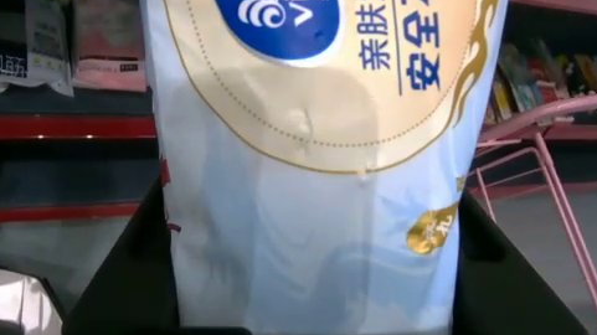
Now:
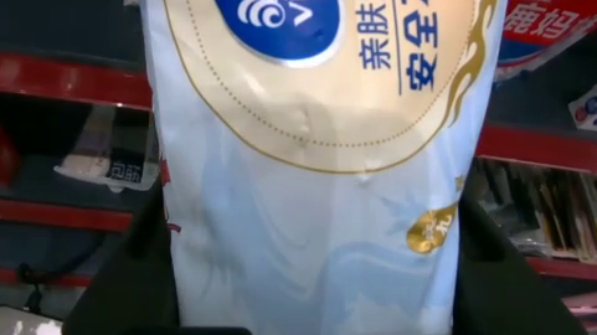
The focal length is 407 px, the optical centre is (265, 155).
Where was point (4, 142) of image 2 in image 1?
out of view
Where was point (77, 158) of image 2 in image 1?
out of view
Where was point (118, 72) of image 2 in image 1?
out of view
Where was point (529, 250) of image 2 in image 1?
hidden
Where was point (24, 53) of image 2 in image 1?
out of view
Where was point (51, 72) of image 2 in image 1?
out of view
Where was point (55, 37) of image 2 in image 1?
out of view
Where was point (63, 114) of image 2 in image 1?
out of view
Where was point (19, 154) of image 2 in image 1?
out of view
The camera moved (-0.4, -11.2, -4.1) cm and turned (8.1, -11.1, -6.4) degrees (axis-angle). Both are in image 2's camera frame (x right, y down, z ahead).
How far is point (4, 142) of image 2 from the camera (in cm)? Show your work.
Match in image 1: out of view, so can't triangulate
Depth ≈ 68.7 cm
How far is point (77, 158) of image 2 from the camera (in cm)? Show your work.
Match in image 1: out of view, so can't triangulate
Depth ≈ 75.5 cm
